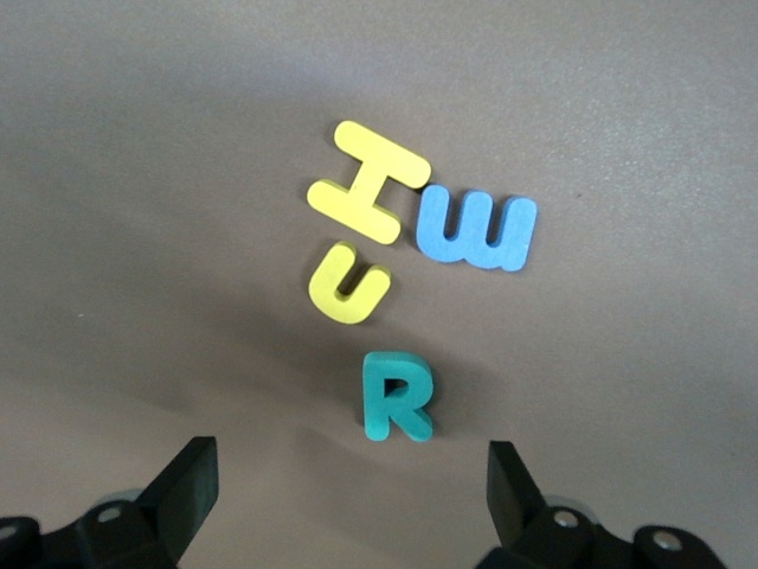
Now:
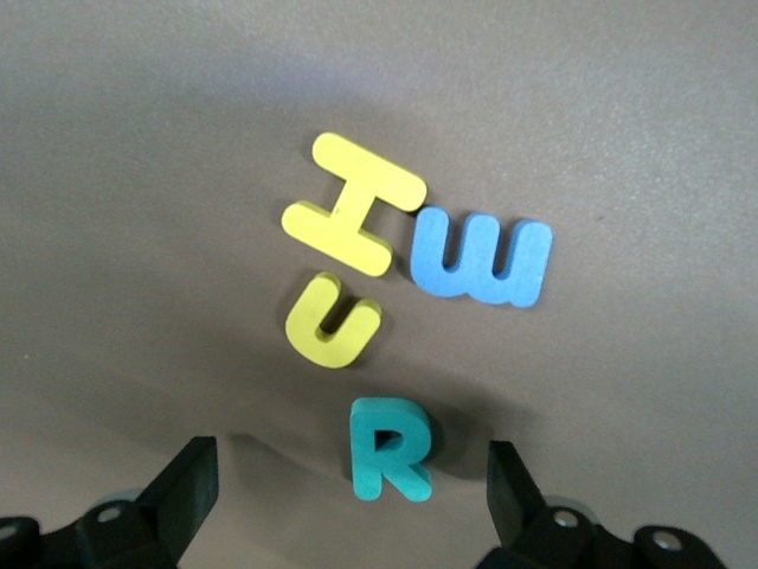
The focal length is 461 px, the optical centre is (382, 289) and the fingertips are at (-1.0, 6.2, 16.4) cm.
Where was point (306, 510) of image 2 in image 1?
[322, 450]
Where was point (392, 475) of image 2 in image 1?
[399, 418]
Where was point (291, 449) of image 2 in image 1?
[311, 396]
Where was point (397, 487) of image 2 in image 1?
[402, 429]
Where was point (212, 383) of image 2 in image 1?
[242, 339]
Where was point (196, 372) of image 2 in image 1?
[227, 329]
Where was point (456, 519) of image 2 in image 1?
[453, 459]
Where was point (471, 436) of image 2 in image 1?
[466, 386]
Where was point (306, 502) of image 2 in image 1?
[322, 442]
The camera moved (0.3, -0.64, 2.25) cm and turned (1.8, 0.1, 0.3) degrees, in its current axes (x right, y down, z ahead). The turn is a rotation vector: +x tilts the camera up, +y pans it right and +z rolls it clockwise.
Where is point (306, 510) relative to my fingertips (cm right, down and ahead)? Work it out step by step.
Same point in image 1: (322, 450)
Lens distortion: small
Corrected for the turn = (322, 450) rotated by (-1.8, -0.1, -0.3) degrees = (321, 467)
Shift in y = 467 - 510 = -43 px
Pixels from centre = 467 - 289 = 178 px
Depth = (focal length × move down - pixels from centre × move ahead) / shift = (461 × (-0.64) - 178 × 2.25) / (-43) = (-295.04 - 400.5) / (-43) = -695.54 / (-43) = 16.2 cm
Right of the camera = (x - centre x) × depth / focal length = (306 - 382) × 16.2 / 461 = -2.7 cm
Down from the camera = (y - centre y) × depth / focal length = (510 - 289) × 16.2 / 461 = 7.8 cm
From the fingertips = (right, down, depth) - fingertips = (-2.7, 7.8, 16.2) - (-1.0, 6.2, 16.4) = (-1.7, 1.6, -0.2) cm
Is that point where the fingertips would close? maybe
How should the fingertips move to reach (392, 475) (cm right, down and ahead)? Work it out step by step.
Same point in image 1: (399, 418)
Lens distortion: small
Corrected for the turn = (399, 418) rotated by (-1.8, -0.1, -0.3) degrees = (399, 434)
Shift in y = 434 - 475 = -41 px
Pixels from centre = 434 - 289 = 145 px
Depth = (focal length × move down - pixels from centre × move ahead) / shift = (461 × (-0.64) - 145 × 2.25) / (-41) = (-295.04 - 326.25) / (-41) = -621.29 / (-41) = 15.2 cm
Right of the camera = (x - centre x) × depth / focal length = (392 - 382) × 15.2 / 461 = 0.3 cm
Down from the camera = (y - centre y) × depth / focal length = (475 - 289) × 15.2 / 461 = 6.1 cm
From the fingertips = (right, down, depth) - fingertips = (0.3, 6.1, 15.2) - (-1.0, 6.2, 16.4) = (1.3, -0.1, -1.2) cm
Is that point where the fingertips would close? yes
